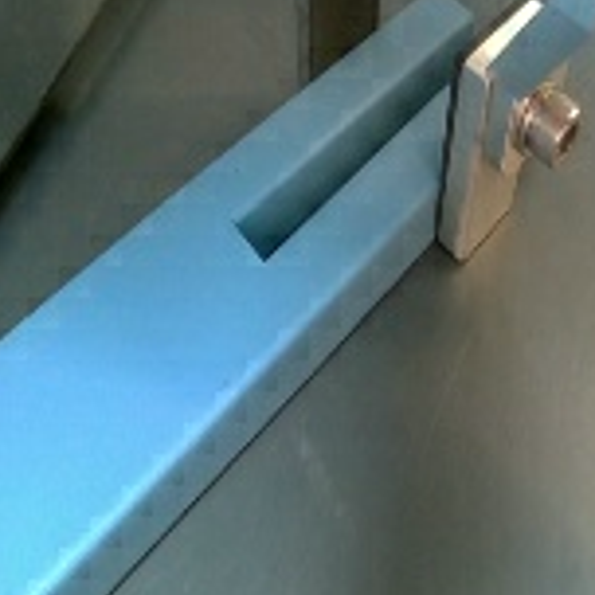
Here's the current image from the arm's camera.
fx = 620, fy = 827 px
### Need depth of the point at (530, 471) from the camera. Use inches.
Maybe 4.4 in.

### how far away is the point at (295, 279) from the camera in this shot
Use inches.
Around 5.0 in.

### How far off is the point at (366, 303) from whoever took this picture (inches)?
The point at (366, 303) sits about 5.1 in away.

